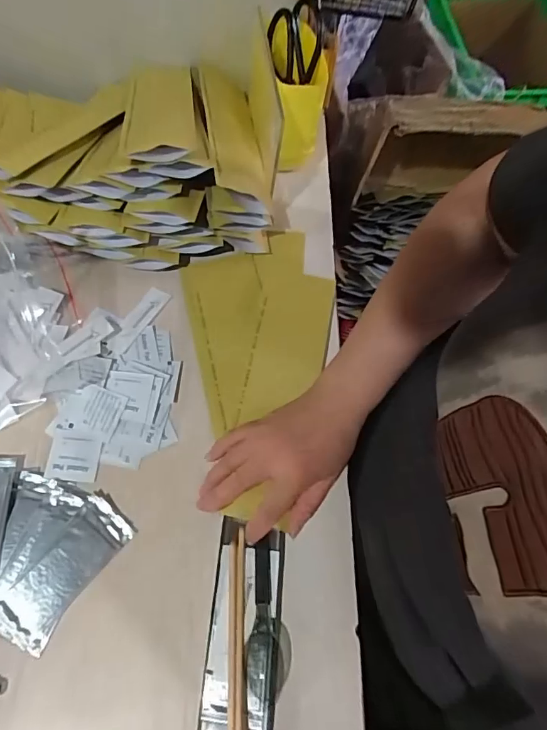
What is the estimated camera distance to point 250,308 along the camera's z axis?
20.10 inches

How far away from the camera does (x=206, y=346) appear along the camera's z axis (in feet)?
1.60

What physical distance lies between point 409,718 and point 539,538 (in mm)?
240

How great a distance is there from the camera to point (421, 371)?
16.50 inches

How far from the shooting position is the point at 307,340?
0.48m

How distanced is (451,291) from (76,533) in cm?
39.0

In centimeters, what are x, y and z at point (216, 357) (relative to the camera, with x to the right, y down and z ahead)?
(-6.4, -0.8, 48.3)

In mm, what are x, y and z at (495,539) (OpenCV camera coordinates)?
(117, 93, 256)

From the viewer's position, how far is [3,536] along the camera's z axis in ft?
1.27

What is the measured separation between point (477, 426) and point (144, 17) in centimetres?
63.8

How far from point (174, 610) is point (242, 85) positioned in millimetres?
684

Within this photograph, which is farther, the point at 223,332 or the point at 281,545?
the point at 223,332

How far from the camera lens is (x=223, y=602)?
0.38m

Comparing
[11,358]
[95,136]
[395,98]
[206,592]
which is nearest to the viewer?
[206,592]

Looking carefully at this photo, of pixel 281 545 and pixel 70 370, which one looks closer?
pixel 281 545

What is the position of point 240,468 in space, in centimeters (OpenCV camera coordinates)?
(-3.0, 9.0, 39.4)

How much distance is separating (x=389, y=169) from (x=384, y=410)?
800 millimetres

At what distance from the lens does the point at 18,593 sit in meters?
0.36

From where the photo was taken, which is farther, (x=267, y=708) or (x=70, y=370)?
(x=70, y=370)

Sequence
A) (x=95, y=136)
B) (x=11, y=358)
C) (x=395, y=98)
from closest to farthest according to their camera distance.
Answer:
(x=11, y=358)
(x=95, y=136)
(x=395, y=98)

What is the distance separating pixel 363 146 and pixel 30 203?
2.576 feet

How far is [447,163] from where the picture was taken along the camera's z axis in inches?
41.90

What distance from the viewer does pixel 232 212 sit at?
48.5 cm
